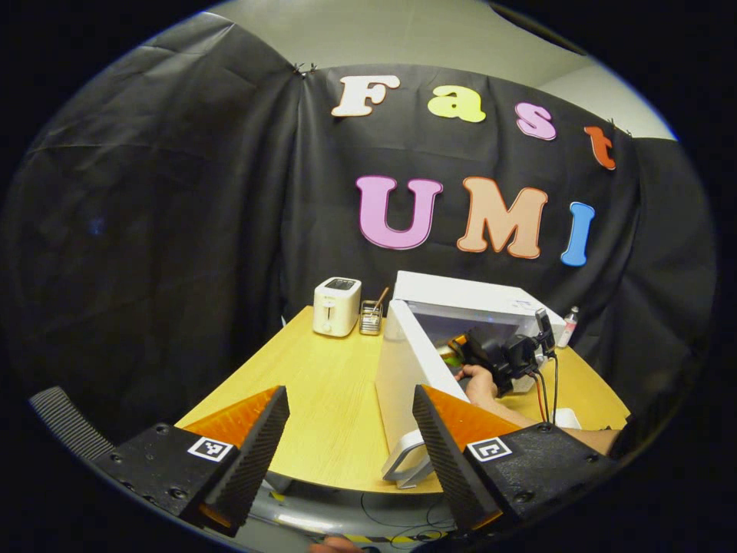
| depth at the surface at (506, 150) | 70.2 cm |
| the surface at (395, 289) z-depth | 52.9 cm |
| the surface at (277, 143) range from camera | 71.4 cm |
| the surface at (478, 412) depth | 10.1 cm |
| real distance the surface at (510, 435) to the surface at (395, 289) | 46.5 cm |
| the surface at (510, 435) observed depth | 6.6 cm |
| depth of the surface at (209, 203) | 52.2 cm |
